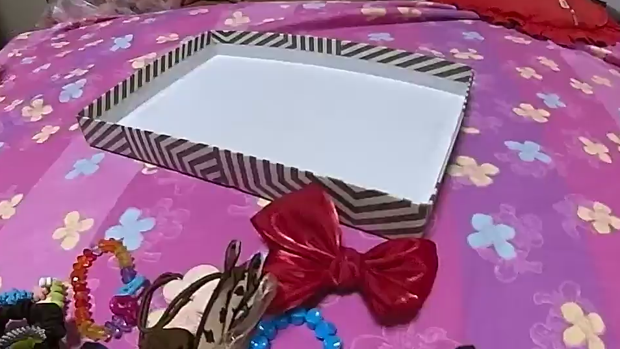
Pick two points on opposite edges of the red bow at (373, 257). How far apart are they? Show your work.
Real size ~ 10.0 cm
Edge pixels: (266, 247), (438, 264)
Size in the image = sqrt((438 - 266)**2 + (264 - 247)**2) = 173 px
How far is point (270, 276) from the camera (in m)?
0.198
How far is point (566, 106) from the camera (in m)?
0.347
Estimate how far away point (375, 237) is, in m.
0.245
